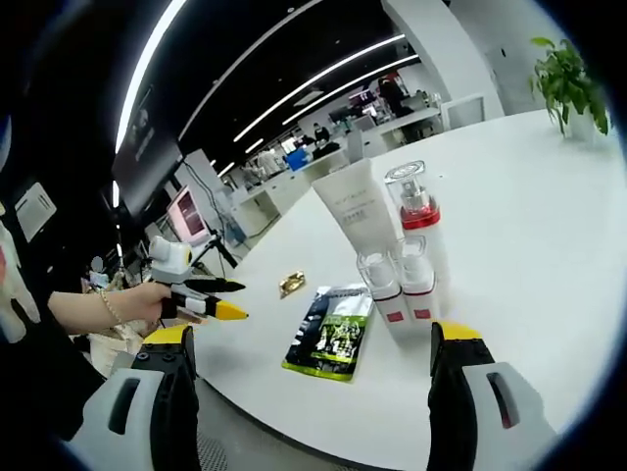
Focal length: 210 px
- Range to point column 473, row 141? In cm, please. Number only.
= 54.1
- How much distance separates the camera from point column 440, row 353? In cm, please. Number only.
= 7.1
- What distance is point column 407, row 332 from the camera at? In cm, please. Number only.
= 18.6
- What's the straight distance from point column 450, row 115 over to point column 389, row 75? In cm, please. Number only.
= 485.5
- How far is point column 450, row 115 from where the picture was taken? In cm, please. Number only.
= 79.0
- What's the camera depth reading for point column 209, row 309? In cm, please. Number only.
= 28.6
